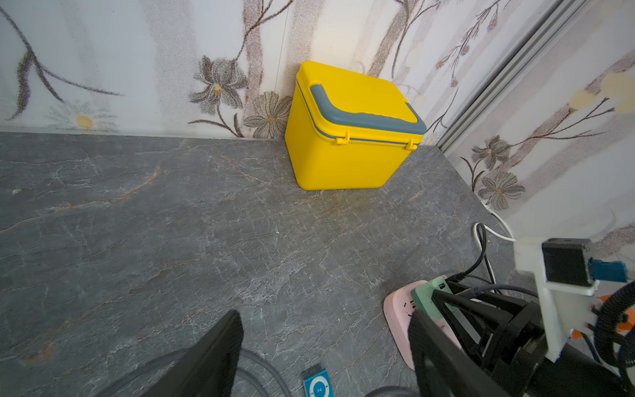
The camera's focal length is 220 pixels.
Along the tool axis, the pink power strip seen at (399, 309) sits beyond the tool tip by 14.7 centimetres.
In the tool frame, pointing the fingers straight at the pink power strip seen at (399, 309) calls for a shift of 10.6 centimetres to the right and 18.5 centimetres down.
